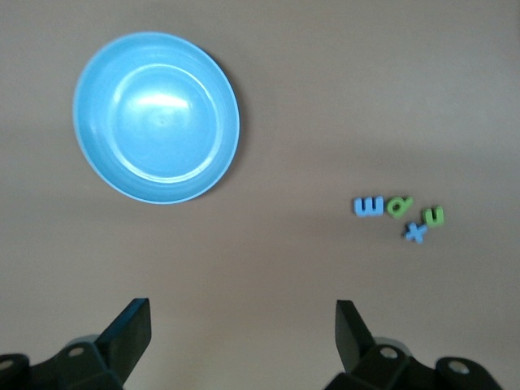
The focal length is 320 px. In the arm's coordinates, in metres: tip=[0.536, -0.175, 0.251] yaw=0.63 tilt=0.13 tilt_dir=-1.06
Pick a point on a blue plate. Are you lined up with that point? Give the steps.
Blue plate: at (156, 110)
Going straight down, the gripper lands at: (257, 202)
Offset right in the image ≈ -0.123 m
Offset up in the image ≈ 0.122 m
Image right, in the arm's axes = (cos(yaw), sin(yaw)) = (cos(0.63), sin(0.63)) = (0.808, 0.589)
Image up, in the arm's axes = (-sin(yaw), cos(yaw)) = (-0.589, 0.808)
Move = offset right × image right + offset up × image up = -0.123 × (0.808, 0.589) + 0.122 × (-0.589, 0.808) = (-0.171, 0.026) m
New position = tip + move = (0.536, -0.175) + (-0.171, 0.026) = (0.365, -0.149) m
Length of the move = √((-0.171)² + 0.026²) = 0.173 m
Lined up (within 0.02 m)? 0.173 ≥ 0.02, so no
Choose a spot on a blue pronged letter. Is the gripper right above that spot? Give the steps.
Blue pronged letter: at (369, 207)
Going straight down, the gripper lands at: (257, 202)
Offset right in the image ≈ 0.148 m
Offset up in the image ≈ -0.009 m
Image right, in the arm's axes = (cos(yaw), sin(yaw)) = (cos(0.63), sin(0.63)) = (0.808, 0.589)
Image up, in the arm's axes = (-sin(yaw), cos(yaw)) = (-0.589, 0.808)
Move = offset right × image right + offset up × image up = 0.148 × (0.808, 0.589) + (-0.009) × (-0.589, 0.808) = (0.125, 0.080) m
New position = tip + move = (0.536, -0.175) + (0.125, 0.080) = (0.661, -0.095) m
Length of the move = √(0.125² + 0.080²) = 0.148 m
Lined up (within 0.02 m)? 0.148 ≥ 0.02, so no
